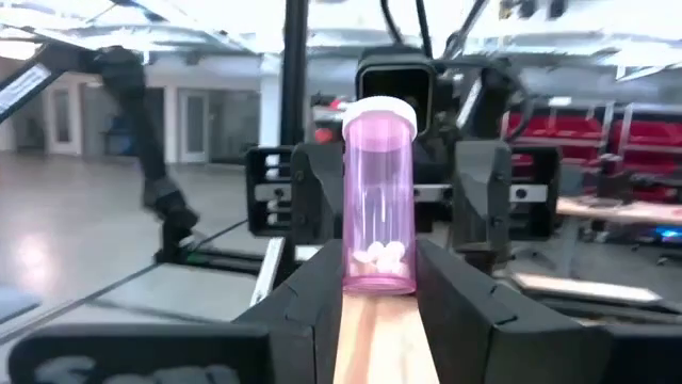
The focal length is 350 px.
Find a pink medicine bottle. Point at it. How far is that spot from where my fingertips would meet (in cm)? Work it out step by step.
Where the fingertips would meet: at (375, 252), depth ≈ 10.9 cm
Pink medicine bottle: at (379, 117), depth ≈ 11.5 cm
Forward = object depth − fingertip depth = 11.5 − 10.9 = 0.6 cm
Right of the fingertips ≈ 0.2 cm
Down from the fingertips ≈ -4.4 cm
Total distance = √(forward² + right² + down²) = √(0.6² + 0.2² + (-4.4)²) = 4.4 cm
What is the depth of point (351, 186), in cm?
11.4
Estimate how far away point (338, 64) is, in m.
4.888
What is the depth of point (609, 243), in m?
3.993
